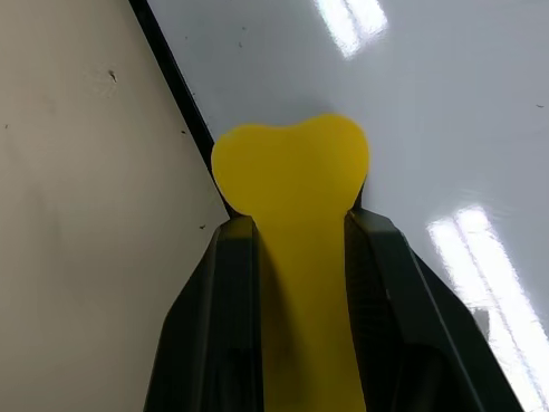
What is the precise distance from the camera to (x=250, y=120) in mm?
113

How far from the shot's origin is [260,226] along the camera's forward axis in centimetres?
9.5

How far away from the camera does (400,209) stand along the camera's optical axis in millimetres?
116

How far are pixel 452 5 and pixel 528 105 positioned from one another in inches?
1.30

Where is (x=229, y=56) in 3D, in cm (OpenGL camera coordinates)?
(-1.2, 3.9, -11.2)

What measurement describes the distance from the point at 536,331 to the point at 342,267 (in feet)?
0.19

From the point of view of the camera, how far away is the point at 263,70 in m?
0.11

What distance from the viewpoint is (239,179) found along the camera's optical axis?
95mm

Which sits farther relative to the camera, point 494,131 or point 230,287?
point 494,131

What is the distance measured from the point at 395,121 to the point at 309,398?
2.77 inches

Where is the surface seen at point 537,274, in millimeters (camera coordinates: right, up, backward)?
(66, -17, -114)

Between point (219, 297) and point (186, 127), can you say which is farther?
point (186, 127)

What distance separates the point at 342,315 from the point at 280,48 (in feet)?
0.22

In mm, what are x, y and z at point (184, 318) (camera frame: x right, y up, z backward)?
(-14, -17, -68)

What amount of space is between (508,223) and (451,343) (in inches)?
2.49

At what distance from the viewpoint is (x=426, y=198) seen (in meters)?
0.12

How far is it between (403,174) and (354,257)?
1.50 inches

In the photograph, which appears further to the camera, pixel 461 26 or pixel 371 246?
pixel 461 26

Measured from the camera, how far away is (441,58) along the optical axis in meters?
0.12

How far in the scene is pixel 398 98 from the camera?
11.6 cm

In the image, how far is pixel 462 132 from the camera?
0.379 ft
